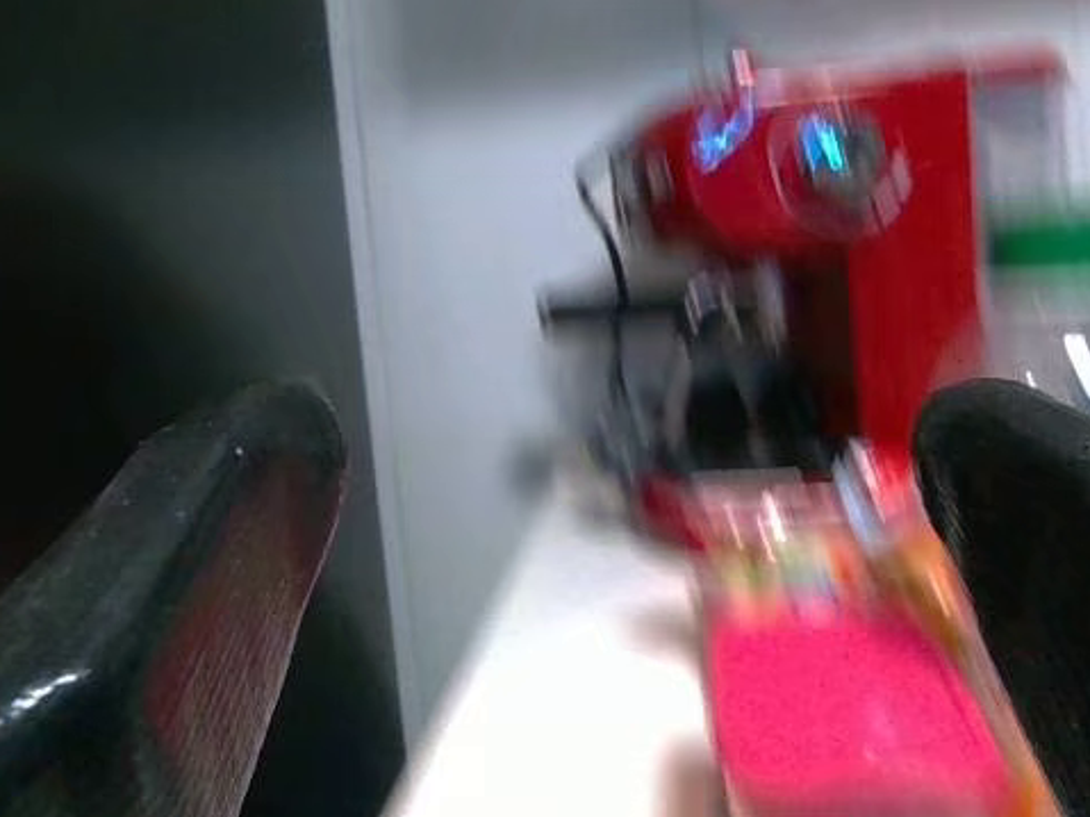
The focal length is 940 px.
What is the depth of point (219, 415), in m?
0.082
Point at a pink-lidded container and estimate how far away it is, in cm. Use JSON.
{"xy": [854, 733], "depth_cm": 21.5}
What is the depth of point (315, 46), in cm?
72.7
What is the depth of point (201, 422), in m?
0.080
